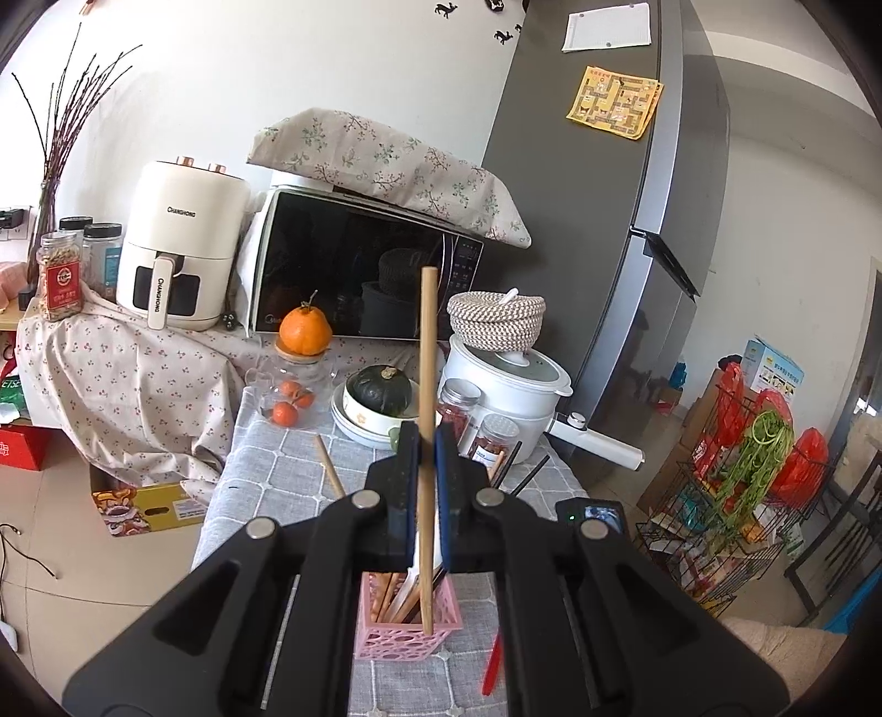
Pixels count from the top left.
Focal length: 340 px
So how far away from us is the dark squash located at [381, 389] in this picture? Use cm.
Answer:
54.1 centimetres
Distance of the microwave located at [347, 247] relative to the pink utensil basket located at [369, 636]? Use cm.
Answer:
55.5 centimetres
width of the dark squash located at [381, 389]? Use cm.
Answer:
10.6 centimetres
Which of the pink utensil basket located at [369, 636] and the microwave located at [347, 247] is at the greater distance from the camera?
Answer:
The microwave
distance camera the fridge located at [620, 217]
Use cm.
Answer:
62.9 centimetres
